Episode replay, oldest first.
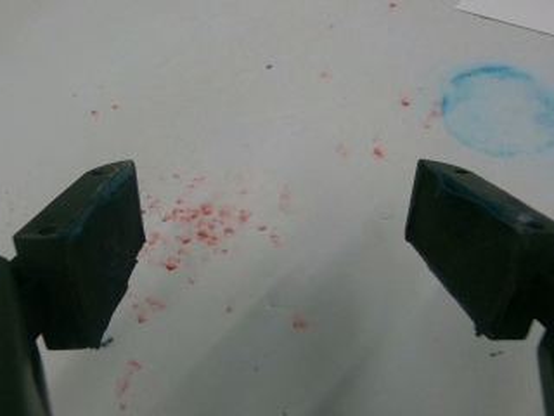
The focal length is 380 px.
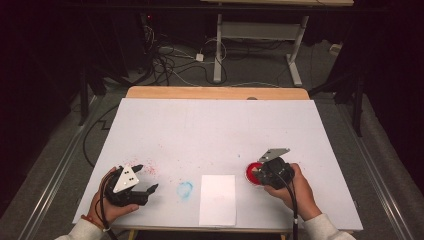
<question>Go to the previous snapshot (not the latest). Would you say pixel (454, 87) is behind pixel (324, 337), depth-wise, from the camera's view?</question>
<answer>yes</answer>
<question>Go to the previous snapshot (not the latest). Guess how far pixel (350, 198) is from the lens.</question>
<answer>The distance between the lens and pixel (350, 198) is 0.146 m.</answer>
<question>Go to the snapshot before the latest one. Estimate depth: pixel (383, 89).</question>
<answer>Seen from the camera, pixel (383, 89) lies at a depth of 0.172 m.</answer>
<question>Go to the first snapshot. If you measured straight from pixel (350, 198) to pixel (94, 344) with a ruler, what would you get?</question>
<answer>Measured point to point, pixel (350, 198) and pixel (94, 344) are 0.102 m apart.</answer>
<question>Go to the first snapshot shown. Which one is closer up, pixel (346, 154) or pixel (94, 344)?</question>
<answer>From the camera's viewpoint, the closer of pixel (346, 154) and pixel (94, 344) is pixel (94, 344).</answer>
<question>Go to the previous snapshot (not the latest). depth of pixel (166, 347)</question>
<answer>Measured from the camera, pixel (166, 347) is 0.126 m away.</answer>
